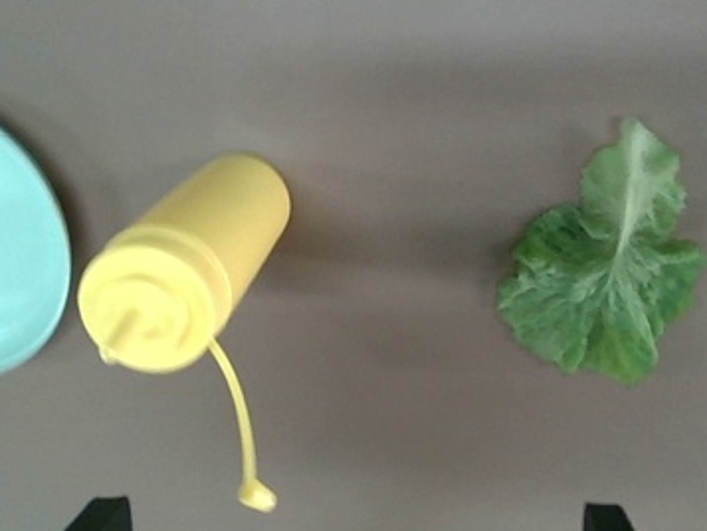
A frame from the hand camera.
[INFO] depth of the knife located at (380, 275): not found
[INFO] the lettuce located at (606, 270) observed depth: 0.459 metres
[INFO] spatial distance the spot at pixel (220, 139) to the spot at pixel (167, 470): 0.264 metres
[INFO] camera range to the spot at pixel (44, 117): 0.499 metres
